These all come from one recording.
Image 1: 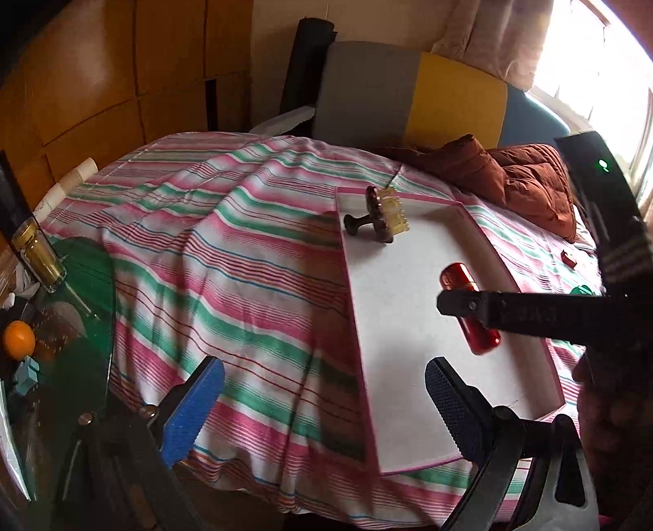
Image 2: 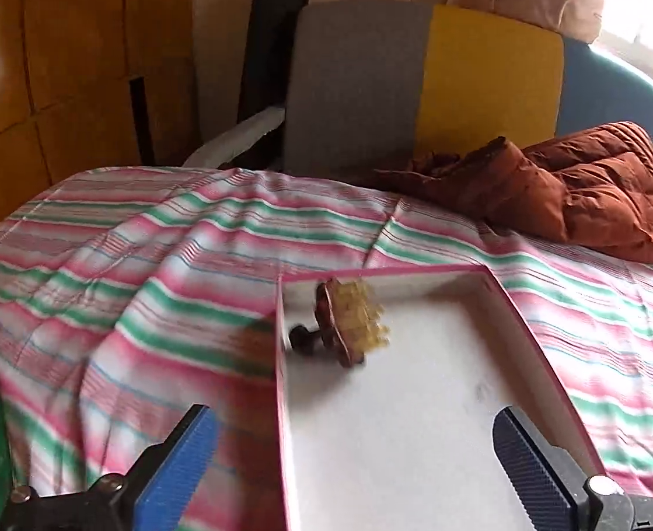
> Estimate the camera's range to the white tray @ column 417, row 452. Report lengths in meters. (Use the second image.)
0.198 m from the camera.
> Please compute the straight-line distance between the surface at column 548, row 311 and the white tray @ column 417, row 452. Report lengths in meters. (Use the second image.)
~0.205 m
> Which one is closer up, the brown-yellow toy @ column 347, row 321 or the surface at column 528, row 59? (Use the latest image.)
The brown-yellow toy @ column 347, row 321 is closer.
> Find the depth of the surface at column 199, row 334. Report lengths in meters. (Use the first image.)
Looks like 0.178 m.
